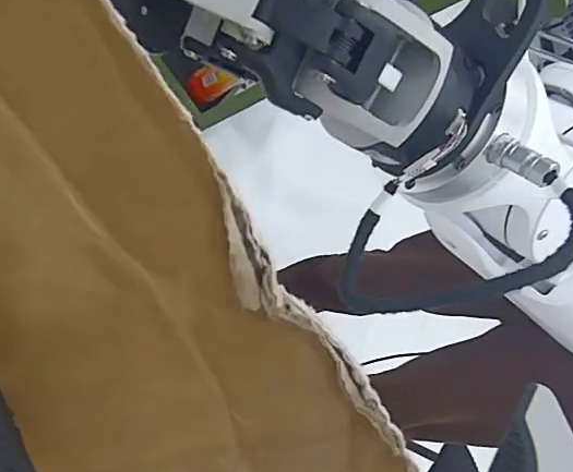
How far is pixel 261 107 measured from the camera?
1469mm

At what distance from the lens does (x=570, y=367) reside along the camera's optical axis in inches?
26.40

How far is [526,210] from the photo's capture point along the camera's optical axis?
0.277m

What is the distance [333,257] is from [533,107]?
877 mm

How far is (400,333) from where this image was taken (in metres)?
1.666

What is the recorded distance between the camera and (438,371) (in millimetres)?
831

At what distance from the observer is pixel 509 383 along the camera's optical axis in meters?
0.726

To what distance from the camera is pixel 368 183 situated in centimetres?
179.7

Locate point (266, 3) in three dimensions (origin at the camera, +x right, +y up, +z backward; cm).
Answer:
(-0.6, 6.6, -17.0)

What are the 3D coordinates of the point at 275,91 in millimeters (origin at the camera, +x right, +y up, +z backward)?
(-4, 48, -192)

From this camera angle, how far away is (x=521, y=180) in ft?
0.857

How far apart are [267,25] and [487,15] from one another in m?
0.115

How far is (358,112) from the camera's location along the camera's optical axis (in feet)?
0.663

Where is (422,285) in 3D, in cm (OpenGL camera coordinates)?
(23.1, -8.3, -89.8)
